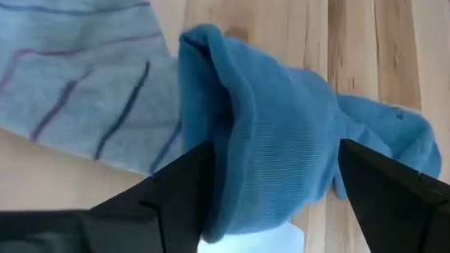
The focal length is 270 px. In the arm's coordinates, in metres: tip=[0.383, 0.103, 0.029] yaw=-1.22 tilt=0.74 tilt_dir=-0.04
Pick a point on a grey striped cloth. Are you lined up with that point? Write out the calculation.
Grey striped cloth: pixel (64, 112)
Spot straight below the gripper: (281, 149)
Gap right in the picture ~ -0.081 m
Gap up in the picture ~ 0.011 m
Picture right, in the arm's axes = (cos(yaw), sin(yaw)) = (cos(-1.22), sin(-1.22)) = (0.344, -0.939)
Picture up, in the arm's axes = (-sin(yaw), cos(yaw)) = (0.939, 0.344)
Move = gap right * picture right + gap up * picture up = -0.081 * (0.344, -0.939) + 0.011 * (0.939, 0.344) = (-0.018, 0.080) m
Target = tip + move = (0.383, 0.103) + (-0.018, 0.080) = (0.365, 0.183) m
Length of the move = sqrt((-0.018)**2 + 0.080**2) = 0.082 m
Lined up (within 0.02 m)? 0.082 >= 0.02, so no
